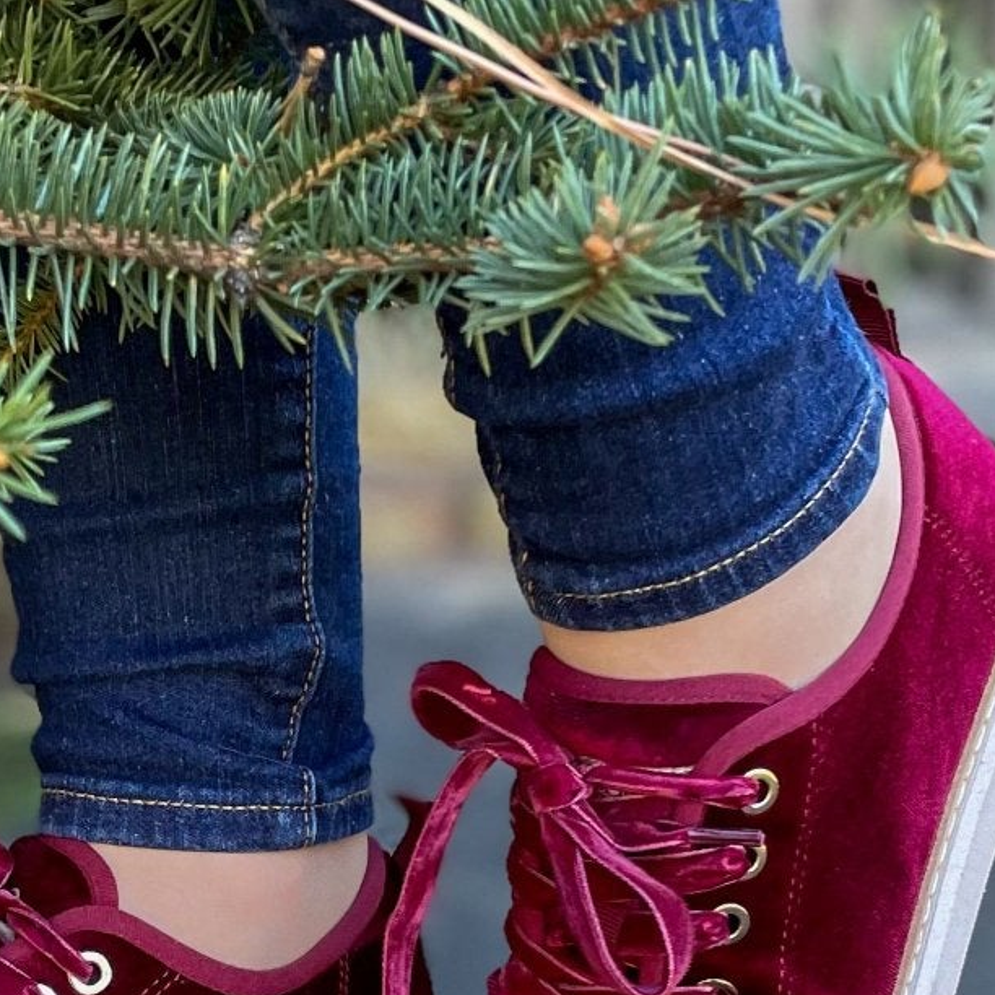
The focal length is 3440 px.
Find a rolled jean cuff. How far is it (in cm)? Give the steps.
Pixel: (742, 556)
Endpoints: (551, 625), (878, 454)
Apparent size = √((878 − 551)² + (625 − 454)²) = 369 px
Actual size ≈ 8.6 cm
Depth = focal length × actual size / apparent size = 3440 × 8.6 / 369 = 80.2 cm
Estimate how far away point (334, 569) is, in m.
0.883
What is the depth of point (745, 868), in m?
0.815
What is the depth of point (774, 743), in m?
0.816
